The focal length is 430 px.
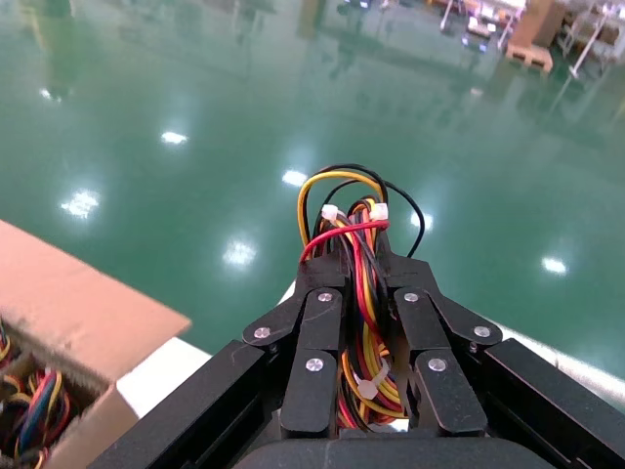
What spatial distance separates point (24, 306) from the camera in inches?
17.40

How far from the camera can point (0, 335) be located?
1.297 ft

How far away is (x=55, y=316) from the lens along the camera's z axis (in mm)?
444

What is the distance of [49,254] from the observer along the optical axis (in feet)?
1.75

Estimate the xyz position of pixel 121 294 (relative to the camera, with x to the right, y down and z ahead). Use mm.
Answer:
(-223, 71, 506)

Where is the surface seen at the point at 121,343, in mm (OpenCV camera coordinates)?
(-194, 111, 440)

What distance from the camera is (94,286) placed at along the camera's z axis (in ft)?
1.66

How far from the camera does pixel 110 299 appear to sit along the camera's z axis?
493 mm

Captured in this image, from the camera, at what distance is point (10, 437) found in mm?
359

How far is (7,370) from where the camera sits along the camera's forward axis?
39.2 centimetres

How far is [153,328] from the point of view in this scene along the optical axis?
0.47 metres
